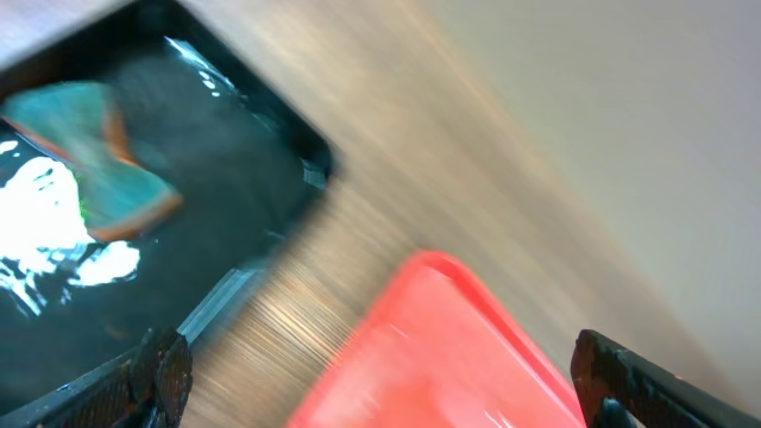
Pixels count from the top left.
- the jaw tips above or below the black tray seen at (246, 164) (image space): below
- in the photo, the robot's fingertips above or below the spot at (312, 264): below
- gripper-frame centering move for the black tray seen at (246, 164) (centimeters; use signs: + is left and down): (+10.6, +2.7)
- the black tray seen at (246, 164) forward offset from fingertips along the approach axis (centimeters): 22.2
